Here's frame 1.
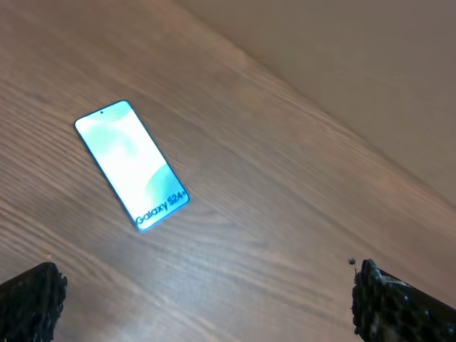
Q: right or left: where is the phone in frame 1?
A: left
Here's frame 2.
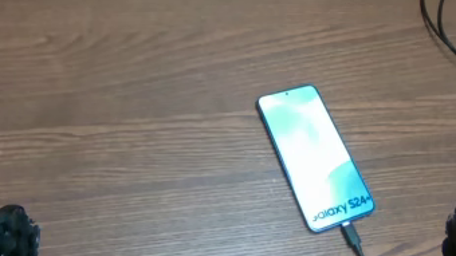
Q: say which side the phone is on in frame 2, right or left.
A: right
